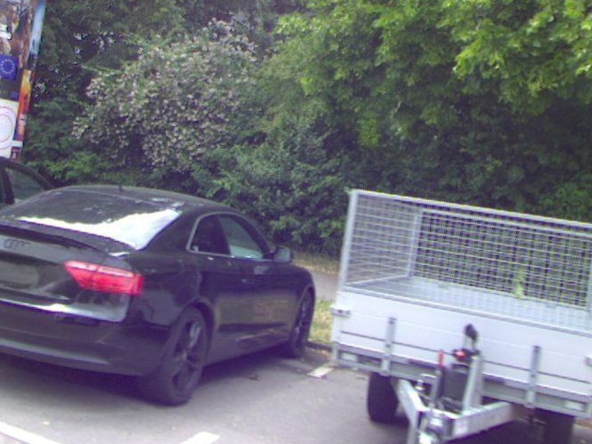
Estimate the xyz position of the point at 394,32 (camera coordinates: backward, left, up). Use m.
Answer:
(-13.70, -1.53, 2.85)

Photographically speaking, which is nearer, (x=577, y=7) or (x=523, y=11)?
(x=577, y=7)

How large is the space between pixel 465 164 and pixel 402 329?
10.5 meters

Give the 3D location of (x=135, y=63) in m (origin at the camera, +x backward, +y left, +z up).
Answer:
(-18.94, 3.53, 3.35)

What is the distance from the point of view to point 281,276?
7730 mm

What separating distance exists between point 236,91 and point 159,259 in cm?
1324

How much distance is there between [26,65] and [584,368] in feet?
35.2

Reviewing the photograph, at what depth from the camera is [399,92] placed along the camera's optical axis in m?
14.8

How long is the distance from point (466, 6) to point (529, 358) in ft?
27.0

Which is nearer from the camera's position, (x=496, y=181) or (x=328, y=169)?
(x=496, y=181)

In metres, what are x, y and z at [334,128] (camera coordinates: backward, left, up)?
(-16.75, -0.71, 1.73)

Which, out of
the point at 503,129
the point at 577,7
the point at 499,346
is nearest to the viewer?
the point at 499,346

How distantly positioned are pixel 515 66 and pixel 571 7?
46.5 inches

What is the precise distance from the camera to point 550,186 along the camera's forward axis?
14.6 metres

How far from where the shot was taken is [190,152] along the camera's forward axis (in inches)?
703

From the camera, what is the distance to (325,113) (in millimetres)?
16685

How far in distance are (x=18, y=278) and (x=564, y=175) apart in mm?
10778

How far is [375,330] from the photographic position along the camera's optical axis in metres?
5.35

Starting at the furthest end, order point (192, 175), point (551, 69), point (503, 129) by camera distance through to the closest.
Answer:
1. point (192, 175)
2. point (503, 129)
3. point (551, 69)

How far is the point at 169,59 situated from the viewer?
695 inches

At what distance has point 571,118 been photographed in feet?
47.3

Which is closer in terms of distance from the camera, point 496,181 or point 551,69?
point 551,69

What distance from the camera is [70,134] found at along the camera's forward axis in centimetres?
1955
